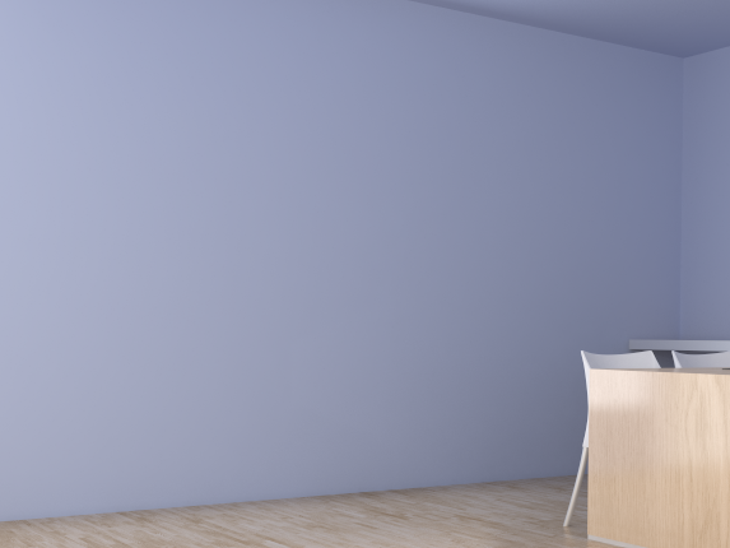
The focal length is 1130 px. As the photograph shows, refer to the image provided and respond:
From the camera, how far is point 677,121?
7.40 meters

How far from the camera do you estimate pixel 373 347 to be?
6143 mm

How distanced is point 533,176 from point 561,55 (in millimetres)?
779

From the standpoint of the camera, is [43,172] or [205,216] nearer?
[43,172]

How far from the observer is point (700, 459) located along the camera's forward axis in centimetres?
414

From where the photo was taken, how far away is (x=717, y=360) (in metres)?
5.47

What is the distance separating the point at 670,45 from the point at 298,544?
425cm

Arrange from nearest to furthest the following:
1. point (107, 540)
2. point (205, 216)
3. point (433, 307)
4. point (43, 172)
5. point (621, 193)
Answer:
point (107, 540) → point (43, 172) → point (205, 216) → point (433, 307) → point (621, 193)

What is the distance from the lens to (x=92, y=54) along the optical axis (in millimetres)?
5429

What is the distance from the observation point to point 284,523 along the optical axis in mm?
5055

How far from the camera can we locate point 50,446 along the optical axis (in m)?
5.24

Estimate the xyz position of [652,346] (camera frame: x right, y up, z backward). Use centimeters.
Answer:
(179, -45, -693)

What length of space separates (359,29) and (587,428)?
101 inches

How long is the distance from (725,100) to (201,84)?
3396mm

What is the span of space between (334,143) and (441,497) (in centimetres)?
195

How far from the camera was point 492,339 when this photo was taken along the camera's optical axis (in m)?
6.56

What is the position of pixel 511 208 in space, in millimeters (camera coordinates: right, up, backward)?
(865, 386, -6667)

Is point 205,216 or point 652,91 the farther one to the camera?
point 652,91

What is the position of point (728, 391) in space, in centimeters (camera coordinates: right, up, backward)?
(133, -43, -404)

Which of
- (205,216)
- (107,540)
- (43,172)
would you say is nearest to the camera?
(107,540)

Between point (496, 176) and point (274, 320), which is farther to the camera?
point (496, 176)

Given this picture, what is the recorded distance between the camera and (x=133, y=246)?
5.48 metres

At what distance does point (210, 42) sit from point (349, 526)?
8.14 ft
